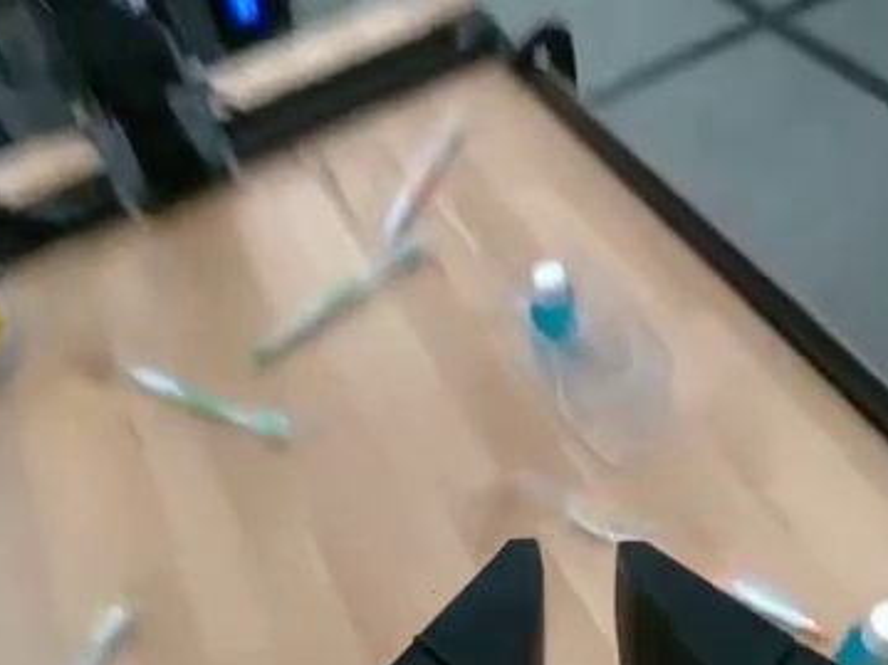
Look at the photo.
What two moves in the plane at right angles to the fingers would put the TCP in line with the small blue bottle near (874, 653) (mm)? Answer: right 176, down 192
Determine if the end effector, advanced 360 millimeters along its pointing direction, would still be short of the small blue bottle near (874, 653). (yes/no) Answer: no
